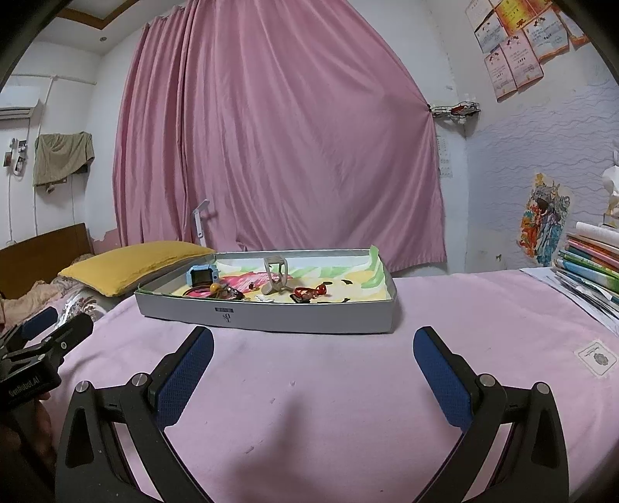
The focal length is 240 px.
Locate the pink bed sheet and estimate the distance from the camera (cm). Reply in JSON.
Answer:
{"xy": [309, 387], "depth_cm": 17.0}

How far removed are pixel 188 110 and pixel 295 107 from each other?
77.7 cm

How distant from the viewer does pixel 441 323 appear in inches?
9.31

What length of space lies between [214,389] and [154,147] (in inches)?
75.48

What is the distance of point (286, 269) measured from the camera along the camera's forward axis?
33.1 cm

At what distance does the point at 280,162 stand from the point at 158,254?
91.2cm

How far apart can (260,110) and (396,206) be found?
1.027 m

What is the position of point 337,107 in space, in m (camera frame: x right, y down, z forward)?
(0.151, -0.894, 1.176)

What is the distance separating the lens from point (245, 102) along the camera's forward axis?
1.251m

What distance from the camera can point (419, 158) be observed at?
47.67 inches

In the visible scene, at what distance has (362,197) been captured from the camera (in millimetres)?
1325

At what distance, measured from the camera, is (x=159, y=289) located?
33.2cm

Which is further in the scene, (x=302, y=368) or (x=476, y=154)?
(x=476, y=154)

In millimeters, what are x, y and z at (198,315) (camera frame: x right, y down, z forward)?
(-135, 64, 256)

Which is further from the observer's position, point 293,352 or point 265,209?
point 265,209

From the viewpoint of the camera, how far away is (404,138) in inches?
46.53

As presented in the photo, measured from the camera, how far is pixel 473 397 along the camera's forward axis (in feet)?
0.178
